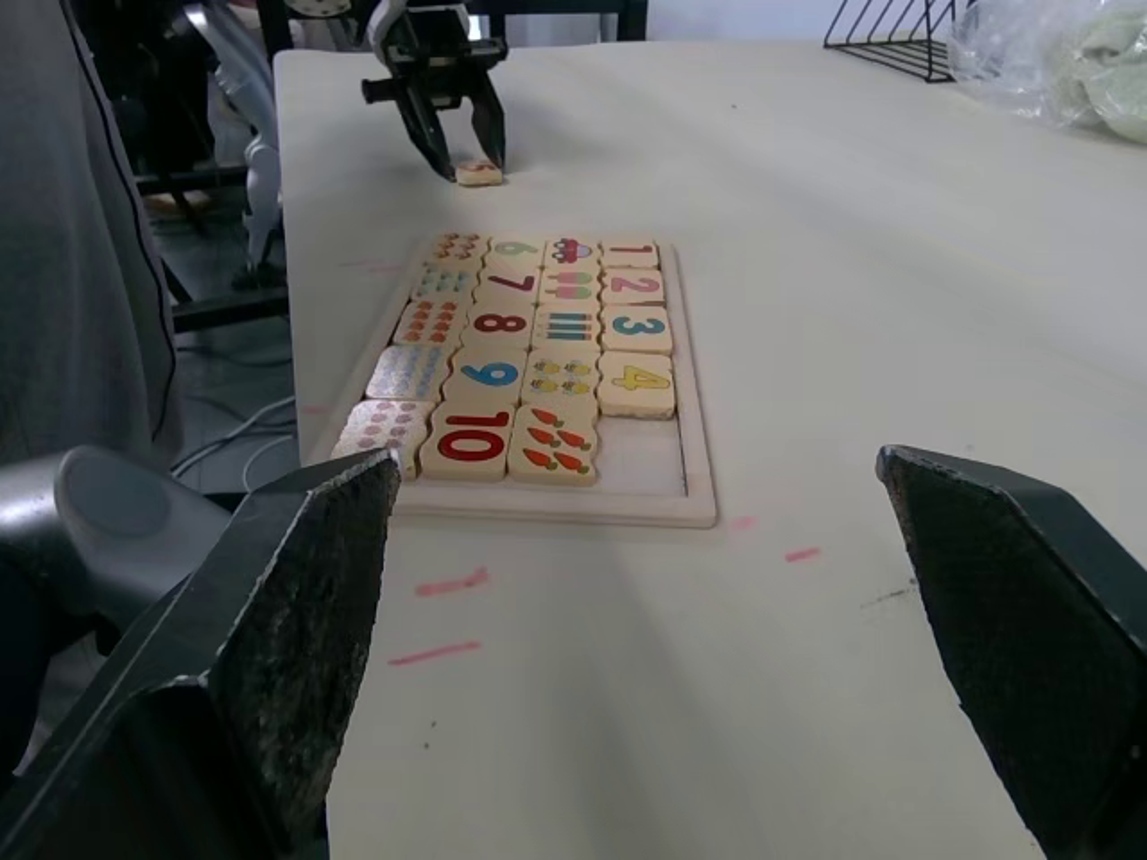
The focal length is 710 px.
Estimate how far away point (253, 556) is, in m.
0.07
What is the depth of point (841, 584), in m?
0.20
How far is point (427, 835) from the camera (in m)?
0.14
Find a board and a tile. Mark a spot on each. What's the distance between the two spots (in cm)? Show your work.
Board: at (699, 507), depth ≈ 22.0 cm
Tile: at (479, 171), depth ≈ 44.5 cm
Difference across the image ≈ 21.1 cm
Depth difference = 44.5 - 22.0 = 22.5 cm
Distance = √(difference across the image² + depth difference²) = √(21.1² + 22.5²) = 30.8 cm
